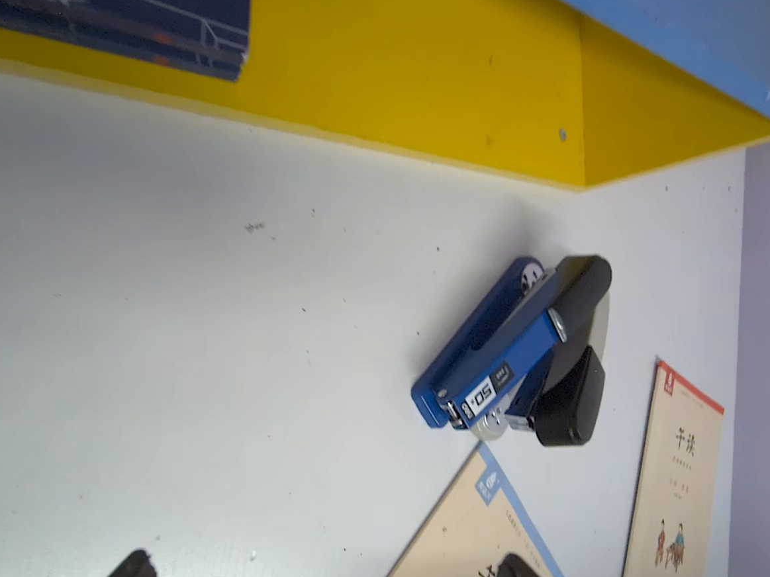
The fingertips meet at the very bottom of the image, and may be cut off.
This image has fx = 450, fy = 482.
Looking down the gripper's axis, the fingertips are behind the stapler at (514, 373) by 16.6 centimeters.
The lateral shift required before the jaws line up with the stapler at (514, 373) is 11.6 centimeters to the right.
